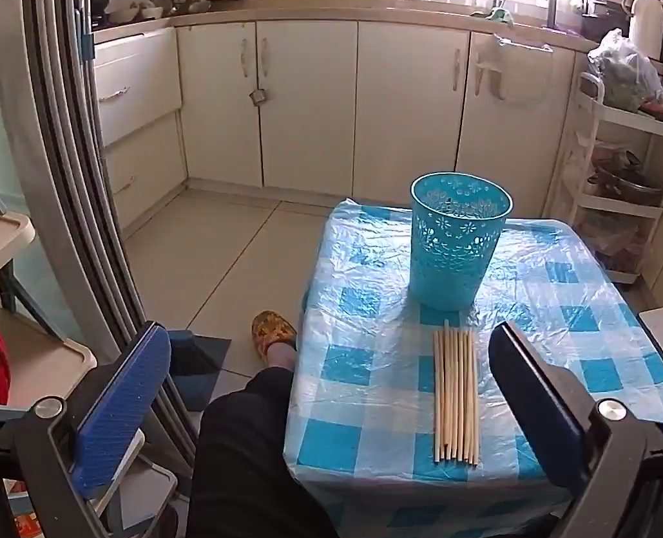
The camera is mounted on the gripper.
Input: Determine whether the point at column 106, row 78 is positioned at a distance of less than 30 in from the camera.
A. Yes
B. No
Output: B
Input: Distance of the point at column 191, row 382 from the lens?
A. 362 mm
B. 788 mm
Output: B
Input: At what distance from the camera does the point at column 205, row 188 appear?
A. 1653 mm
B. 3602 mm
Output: A
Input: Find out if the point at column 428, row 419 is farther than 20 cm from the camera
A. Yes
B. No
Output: A
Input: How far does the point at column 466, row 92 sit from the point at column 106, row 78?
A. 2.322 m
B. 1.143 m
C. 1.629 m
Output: B
